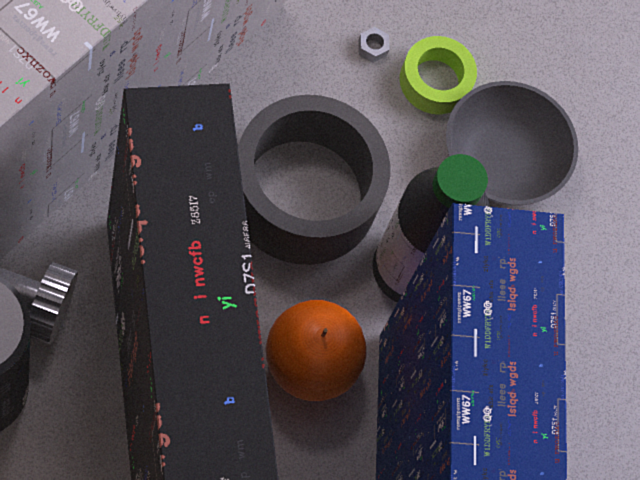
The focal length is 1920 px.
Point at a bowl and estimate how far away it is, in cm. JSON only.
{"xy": [515, 140], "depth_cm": 128.7}
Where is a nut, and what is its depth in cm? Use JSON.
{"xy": [377, 37], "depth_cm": 129.9}
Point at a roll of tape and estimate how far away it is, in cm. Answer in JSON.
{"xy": [443, 54], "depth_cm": 129.6}
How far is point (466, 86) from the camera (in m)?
1.280
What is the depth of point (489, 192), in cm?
126.3
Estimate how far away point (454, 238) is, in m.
1.016
